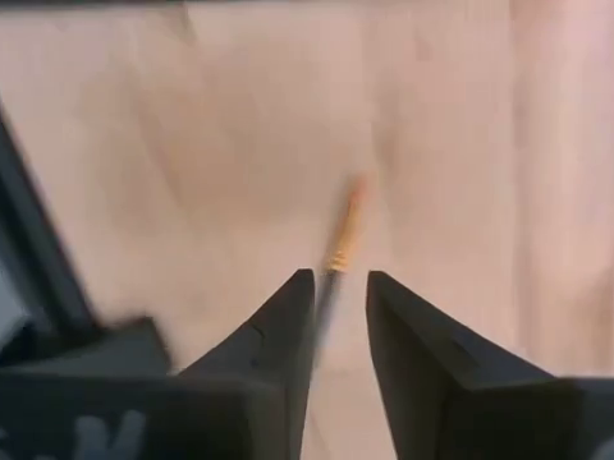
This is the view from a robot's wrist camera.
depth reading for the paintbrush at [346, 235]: 14.1 centimeters.
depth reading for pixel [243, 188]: 13.1 centimeters.
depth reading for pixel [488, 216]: 14.6 centimeters.
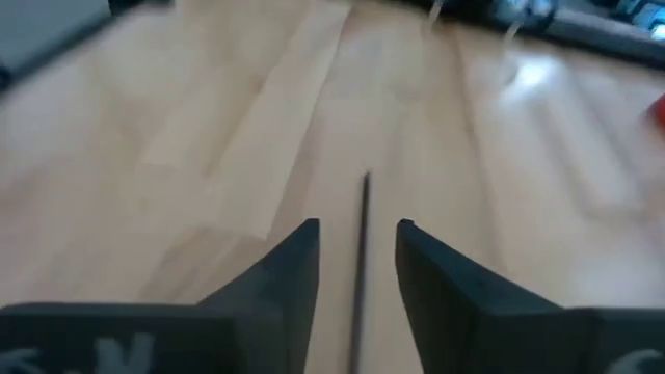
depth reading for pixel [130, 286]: 15.5 centimeters.
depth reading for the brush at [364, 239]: 19.5 centimeters.
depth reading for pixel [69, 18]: 29.3 centimeters.
